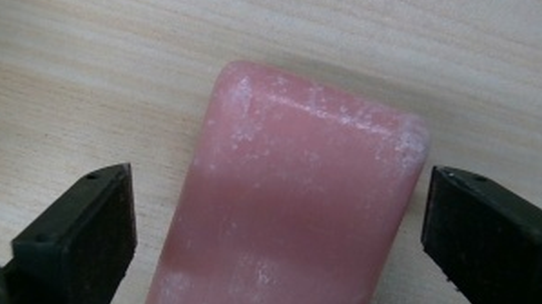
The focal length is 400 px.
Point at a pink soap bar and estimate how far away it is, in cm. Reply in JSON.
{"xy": [305, 171], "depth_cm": 8.9}
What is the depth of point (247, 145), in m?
0.090
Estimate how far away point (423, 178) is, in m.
0.115
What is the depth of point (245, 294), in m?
0.093
